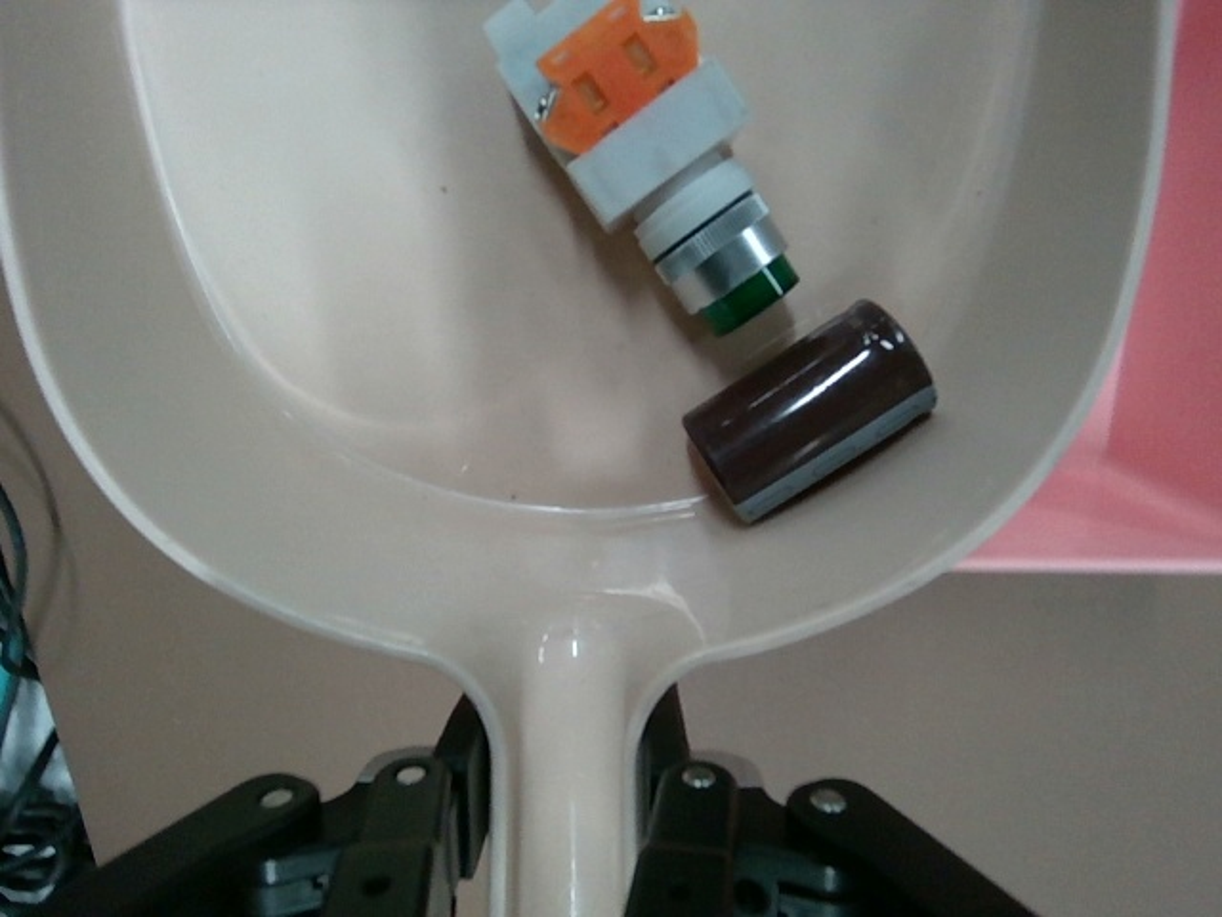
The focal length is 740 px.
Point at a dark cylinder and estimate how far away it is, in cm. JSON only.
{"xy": [812, 409], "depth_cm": 17.0}
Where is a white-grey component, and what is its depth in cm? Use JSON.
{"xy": [640, 142], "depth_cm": 16.6}
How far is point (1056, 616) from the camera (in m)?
0.372
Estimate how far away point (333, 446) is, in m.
0.189
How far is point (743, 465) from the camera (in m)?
0.173
